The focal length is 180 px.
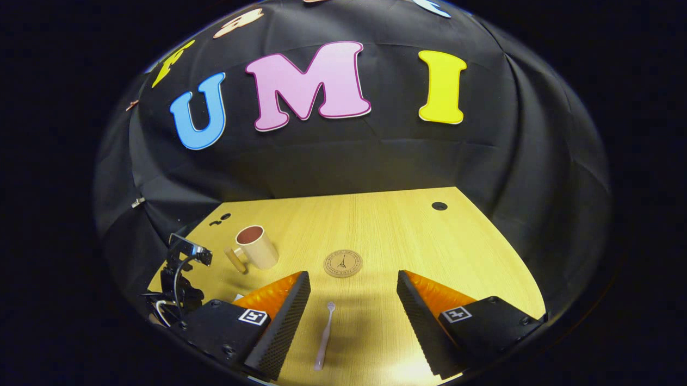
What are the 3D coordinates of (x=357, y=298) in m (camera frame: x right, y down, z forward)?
(0.025, 0.214, 0.261)

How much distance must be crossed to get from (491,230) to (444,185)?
322 millimetres

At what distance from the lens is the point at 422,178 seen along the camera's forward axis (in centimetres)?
62.3

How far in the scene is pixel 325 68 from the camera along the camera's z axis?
381mm

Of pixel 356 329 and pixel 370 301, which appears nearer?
pixel 356 329

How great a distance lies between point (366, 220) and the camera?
49.2 centimetres

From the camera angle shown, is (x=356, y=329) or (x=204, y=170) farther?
(x=204, y=170)

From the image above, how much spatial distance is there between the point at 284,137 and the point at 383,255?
48.6 centimetres

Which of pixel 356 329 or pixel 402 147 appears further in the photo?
pixel 402 147

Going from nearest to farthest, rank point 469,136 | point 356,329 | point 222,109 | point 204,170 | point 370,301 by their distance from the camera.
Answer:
1. point 356,329
2. point 370,301
3. point 222,109
4. point 469,136
5. point 204,170

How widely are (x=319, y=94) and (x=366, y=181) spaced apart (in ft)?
1.253

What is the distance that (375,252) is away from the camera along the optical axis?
370 mm

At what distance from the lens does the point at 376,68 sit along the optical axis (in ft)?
1.259

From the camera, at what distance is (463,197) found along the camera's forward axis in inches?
21.30

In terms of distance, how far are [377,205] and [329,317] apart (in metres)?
0.413

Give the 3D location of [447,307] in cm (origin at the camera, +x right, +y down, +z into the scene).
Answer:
(6.2, 7.8, 6.9)

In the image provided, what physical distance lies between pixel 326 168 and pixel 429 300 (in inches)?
22.31

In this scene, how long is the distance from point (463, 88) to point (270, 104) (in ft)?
2.060

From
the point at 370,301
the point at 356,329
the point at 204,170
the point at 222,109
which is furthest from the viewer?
the point at 204,170

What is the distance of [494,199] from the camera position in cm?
56.0

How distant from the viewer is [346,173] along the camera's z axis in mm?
621

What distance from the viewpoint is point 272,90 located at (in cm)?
41.2

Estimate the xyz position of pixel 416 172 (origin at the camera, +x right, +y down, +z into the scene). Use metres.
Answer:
(0.272, -0.087, 0.609)
